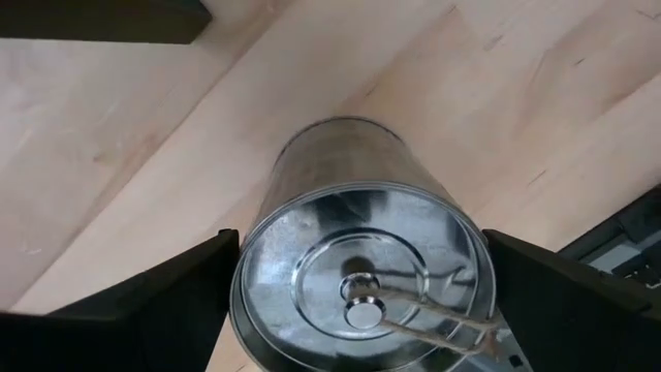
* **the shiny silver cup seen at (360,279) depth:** 9.5 centimetres
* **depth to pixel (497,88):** 16.0 centimetres
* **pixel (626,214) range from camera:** 18.5 centimetres
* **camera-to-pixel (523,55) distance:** 15.4 centimetres
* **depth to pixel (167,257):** 19.0 centimetres
